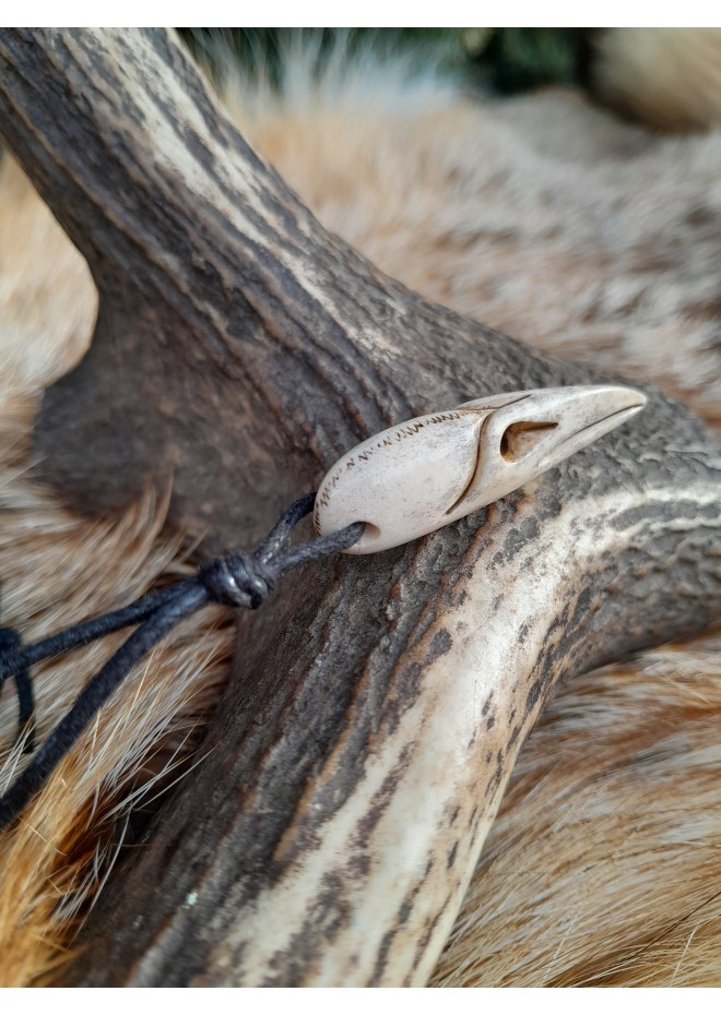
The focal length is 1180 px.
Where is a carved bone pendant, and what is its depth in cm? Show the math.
Location: (461, 461)
Opposite edges: (314, 520), (638, 392)
Apparent span = sqrt((638 - 314)^2 + (520 - 392)^2) = 348 px
Real span ≈ 4.4 cm
Distance from the camera = focal length * real span / apparent span = 1180 * 4.4 / 348 = 14.9 cm
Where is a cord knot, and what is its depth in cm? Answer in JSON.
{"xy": [238, 580], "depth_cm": 14.6}
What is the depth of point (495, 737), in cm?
14.9
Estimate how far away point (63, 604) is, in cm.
18.5
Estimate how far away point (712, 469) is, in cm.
17.5
